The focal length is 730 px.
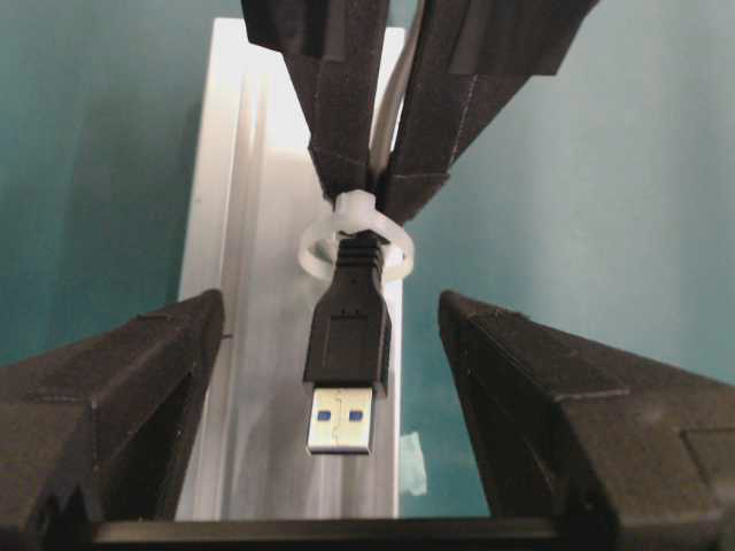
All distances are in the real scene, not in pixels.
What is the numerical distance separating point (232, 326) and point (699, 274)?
14.0 cm

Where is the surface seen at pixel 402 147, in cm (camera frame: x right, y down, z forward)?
(0.9, -2.3, 13.3)

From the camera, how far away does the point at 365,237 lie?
14.5 cm

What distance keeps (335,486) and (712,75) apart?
18.5 cm

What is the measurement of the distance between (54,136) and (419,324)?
0.126 m

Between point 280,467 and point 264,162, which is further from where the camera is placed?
point 264,162

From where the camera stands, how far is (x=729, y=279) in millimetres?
220

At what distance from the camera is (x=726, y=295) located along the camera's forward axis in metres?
0.218

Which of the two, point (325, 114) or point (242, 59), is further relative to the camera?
point (242, 59)

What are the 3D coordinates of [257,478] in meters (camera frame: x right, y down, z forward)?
(-0.024, 0.052, 0.182)

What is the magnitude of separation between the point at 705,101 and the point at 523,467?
181 millimetres

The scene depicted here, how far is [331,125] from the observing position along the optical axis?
132 millimetres

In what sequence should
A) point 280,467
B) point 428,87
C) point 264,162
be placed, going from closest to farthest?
1. point 428,87
2. point 280,467
3. point 264,162

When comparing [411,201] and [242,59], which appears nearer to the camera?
[411,201]

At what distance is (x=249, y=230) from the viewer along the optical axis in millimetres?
205

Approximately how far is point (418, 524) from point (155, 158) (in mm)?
175

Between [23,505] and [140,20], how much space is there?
20.7 centimetres

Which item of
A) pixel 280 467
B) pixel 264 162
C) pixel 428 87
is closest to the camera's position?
pixel 428 87

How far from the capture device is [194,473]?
0.183 metres

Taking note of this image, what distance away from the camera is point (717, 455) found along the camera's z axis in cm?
7.5

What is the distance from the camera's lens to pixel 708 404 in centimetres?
8.3

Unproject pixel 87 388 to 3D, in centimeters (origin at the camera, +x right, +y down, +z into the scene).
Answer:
(-3.2, 1.4, 8.9)

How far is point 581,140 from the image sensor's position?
0.766 feet
